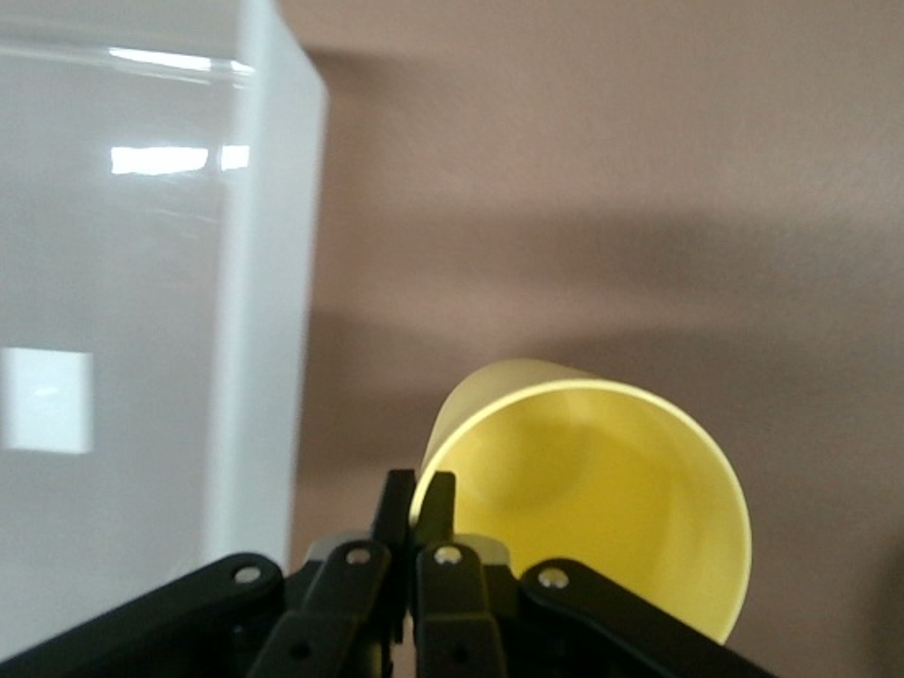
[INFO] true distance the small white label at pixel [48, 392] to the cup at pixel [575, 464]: 23cm
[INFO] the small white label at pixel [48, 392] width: 4cm
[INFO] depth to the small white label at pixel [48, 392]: 28cm
